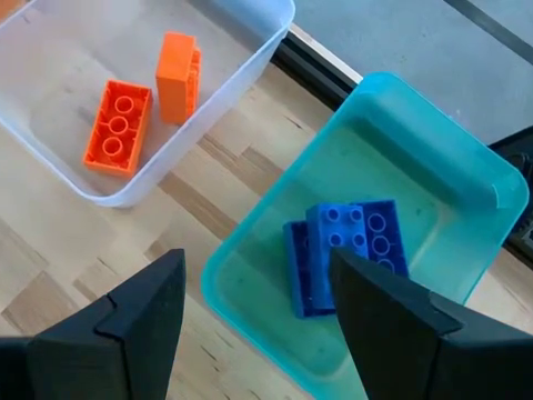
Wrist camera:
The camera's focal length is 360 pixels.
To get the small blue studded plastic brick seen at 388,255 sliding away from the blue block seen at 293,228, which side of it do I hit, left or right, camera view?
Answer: Left.
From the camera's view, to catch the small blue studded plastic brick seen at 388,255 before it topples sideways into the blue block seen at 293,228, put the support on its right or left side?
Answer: Left.
